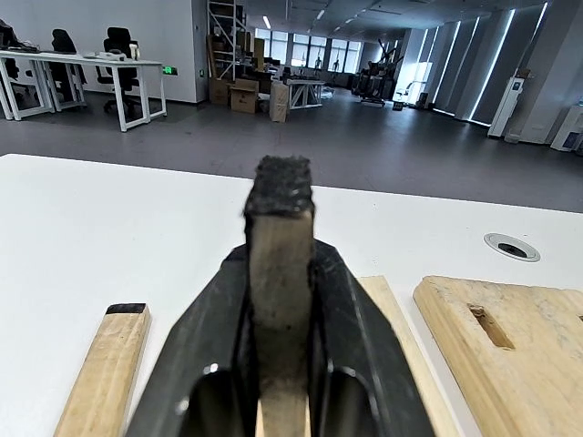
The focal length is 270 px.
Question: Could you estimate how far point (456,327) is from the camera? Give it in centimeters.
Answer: About 16.5 cm.

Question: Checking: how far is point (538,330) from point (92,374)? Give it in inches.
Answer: roughly 9.2 in

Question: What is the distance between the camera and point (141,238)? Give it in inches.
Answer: It's roughly 9.0 in from the lens.

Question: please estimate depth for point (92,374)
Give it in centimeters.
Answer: Its depth is about 12.4 cm.

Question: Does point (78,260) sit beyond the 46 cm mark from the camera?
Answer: No.

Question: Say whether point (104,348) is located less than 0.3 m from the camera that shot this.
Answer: Yes.

